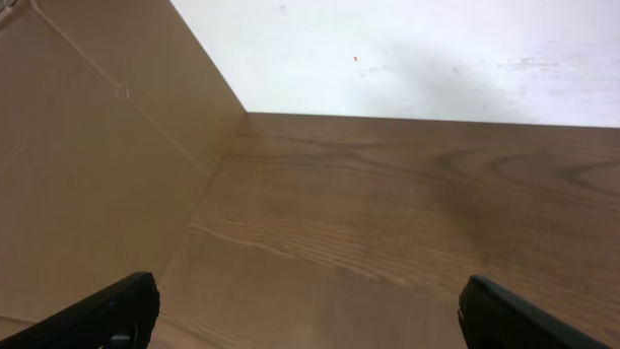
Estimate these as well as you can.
Operator: Would the spot at (373, 226) be farther from the viewpoint than the spot at (519, 28)?
Robot: Yes.
Operator: checking depth order, the spot at (502, 18) or the spot at (406, 87) nearer the camera?
Robot: The spot at (502, 18) is the nearer one.
Operator: depth of the tan panel located at (81, 144)
Measure in cm.
Robot: Roughly 55.3 centimetres.
Operator: Using depth, how far is the tan panel located at (81, 144) from the spot at (406, 87)? Measure in cm.
Robot: Best guess: 60.3 centimetres.
